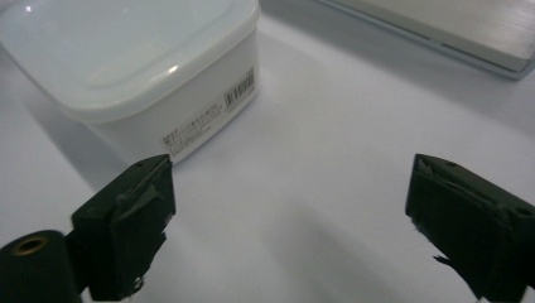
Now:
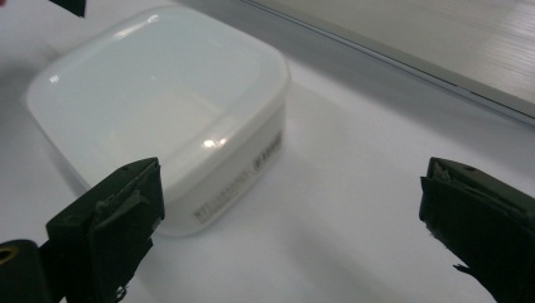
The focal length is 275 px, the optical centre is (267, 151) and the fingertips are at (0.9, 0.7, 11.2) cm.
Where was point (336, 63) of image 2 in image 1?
[311, 19]
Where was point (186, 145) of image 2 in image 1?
[150, 65]
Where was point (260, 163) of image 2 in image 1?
[232, 100]
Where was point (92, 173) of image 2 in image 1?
[67, 94]
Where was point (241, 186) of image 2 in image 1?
[213, 121]
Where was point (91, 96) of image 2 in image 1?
[64, 27]
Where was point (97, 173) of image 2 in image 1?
[72, 95]
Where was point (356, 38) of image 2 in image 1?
out of view
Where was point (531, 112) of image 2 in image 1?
[504, 63]
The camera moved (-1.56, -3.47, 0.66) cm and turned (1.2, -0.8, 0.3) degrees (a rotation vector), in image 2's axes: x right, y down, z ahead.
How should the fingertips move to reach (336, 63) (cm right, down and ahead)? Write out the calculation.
Same point in image 1: (311, 19)
Lens distortion: small
Corrected for the turn = (311, 19) rotated by (-1.2, 0.8, -0.3) degrees = (314, 25)
Disparity in y = 25 − 63 = -38 px
Pixels from centre = 25 − 151 = -126 px
Depth = (focal length × move down − pixels from centre × move ahead) ÷ disparity = (275 × (-3.47) − (-126) × 0.66) ÷ (-38) = (-954.25 − (-83.16)) ÷ (-38) = -871.09 ÷ (-38) = 22.9 cm
Right of the camera = (x − centre x) × depth ÷ focal length = (336 − 267) × 22.9 ÷ 275 = 5.7 cm
Down from the camera = (y − centre y) × depth ÷ focal length = (63 − 151) × 22.9 ÷ 275 = -7.3 cm
Offset = (right, down, depth) − fingertips = (5.7, -7.3, 22.9) − (0.9, 0.7, 11.2) = (4.8, -8.0, 11.7) cm
Between the fingers? no
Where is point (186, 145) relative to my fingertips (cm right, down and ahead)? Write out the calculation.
Same point in image 1: (150, 65)
Lens distortion: small
Corrected for the turn = (150, 65) rotated by (-1.2, 0.8, -0.3) degrees = (155, 72)
Disparity in y = 72 − 145 = -73 px
Pixels from centre = 72 − 151 = -79 px
Depth = (focal length × move down − pixels from centre × move ahead) ÷ disparity = (275 × (-3.47) − (-79) × 0.66) ÷ (-73) = (-954.25 − (-52.14)) ÷ (-73) = -902.11 ÷ (-73) = 12.4 cm
Right of the camera = (x − centre x) × depth ÷ focal length = (186 − 267) × 12.4 ÷ 275 = -3.7 cm
Down from the camera = (y − centre y) × depth ÷ focal length = (145 − 151) × 12.4 ÷ 275 = -0.3 cm
Offset = (right, down, depth) − fingertips = (-3.7, -0.3, 12.4) − (0.9, 0.7, 11.2) = (-4.6, -1.0, 1.2) cm
Between the fingers? maybe
